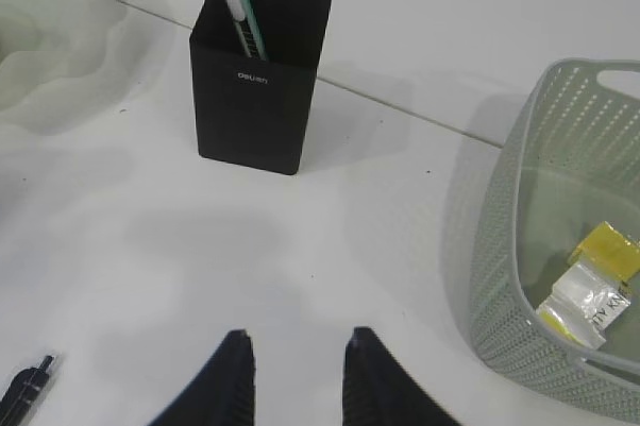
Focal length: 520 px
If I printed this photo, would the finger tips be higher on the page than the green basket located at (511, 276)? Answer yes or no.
No
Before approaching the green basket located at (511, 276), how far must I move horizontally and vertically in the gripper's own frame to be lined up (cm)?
Right by 10.5 cm, then down by 4.9 cm
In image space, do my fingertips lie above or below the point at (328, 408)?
Above
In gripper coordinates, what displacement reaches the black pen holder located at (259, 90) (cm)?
Left by 1.8 cm, then up by 2.2 cm, then forward by 22.4 cm
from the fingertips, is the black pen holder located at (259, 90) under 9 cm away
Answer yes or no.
No
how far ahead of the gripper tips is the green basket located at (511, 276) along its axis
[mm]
About 117 mm
